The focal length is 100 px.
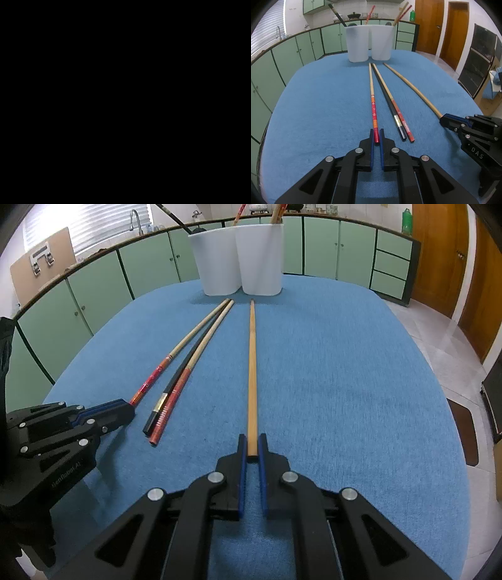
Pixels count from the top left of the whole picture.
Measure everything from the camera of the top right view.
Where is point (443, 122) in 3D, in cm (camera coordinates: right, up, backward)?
(11.4, -2.7, -13.4)

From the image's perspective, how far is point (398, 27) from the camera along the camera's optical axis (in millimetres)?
1386

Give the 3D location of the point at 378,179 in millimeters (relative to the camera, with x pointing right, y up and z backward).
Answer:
(2, -85, -88)

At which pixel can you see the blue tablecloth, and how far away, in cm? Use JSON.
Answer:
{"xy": [322, 102], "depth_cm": 16.6}

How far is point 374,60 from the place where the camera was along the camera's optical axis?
290 mm

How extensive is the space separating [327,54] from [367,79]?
2.303 metres

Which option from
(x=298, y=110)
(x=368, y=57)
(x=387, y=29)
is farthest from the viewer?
(x=368, y=57)

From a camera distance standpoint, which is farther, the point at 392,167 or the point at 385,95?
the point at 385,95

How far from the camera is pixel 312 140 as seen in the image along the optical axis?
0.115m

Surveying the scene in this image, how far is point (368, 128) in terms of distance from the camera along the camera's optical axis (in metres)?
0.135

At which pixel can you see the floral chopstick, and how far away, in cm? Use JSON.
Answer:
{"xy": [372, 100], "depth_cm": 16.5}

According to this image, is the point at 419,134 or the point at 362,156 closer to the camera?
the point at 362,156

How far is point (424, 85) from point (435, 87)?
0.103ft

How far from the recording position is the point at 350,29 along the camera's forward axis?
19.5 cm

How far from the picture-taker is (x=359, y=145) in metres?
0.093

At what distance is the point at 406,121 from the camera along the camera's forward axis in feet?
0.468

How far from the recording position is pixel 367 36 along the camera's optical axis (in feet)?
0.734

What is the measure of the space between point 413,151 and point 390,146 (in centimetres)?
4.8

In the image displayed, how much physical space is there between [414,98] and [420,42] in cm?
274.6

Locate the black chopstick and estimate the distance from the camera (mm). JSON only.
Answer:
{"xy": [392, 108], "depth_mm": 156}
